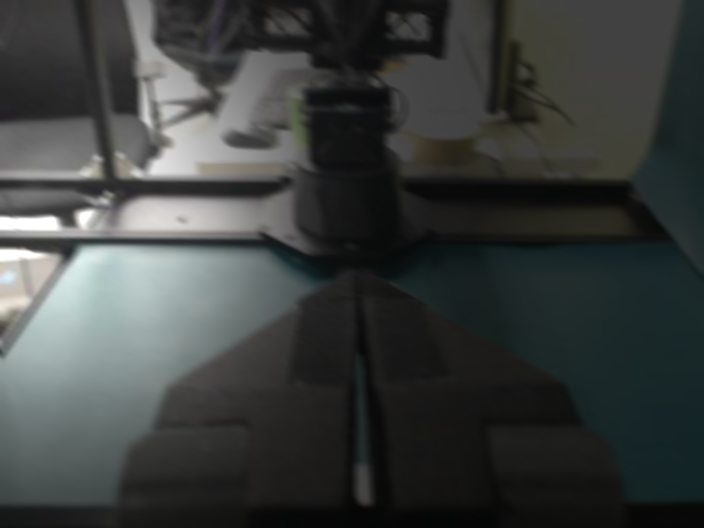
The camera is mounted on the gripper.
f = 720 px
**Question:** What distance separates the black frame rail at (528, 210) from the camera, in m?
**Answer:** 0.87 m

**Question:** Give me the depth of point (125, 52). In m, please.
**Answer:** 2.03 m

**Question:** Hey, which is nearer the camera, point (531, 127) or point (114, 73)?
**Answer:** point (531, 127)

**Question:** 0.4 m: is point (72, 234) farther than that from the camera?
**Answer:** yes

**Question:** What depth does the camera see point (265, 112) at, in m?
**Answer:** 1.24 m

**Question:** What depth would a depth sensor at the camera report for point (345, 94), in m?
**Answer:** 0.66 m

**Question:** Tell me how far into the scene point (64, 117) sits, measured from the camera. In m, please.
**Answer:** 2.17 m

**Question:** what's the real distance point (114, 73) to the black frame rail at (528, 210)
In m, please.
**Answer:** 1.55 m

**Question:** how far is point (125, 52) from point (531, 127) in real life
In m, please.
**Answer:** 1.30 m

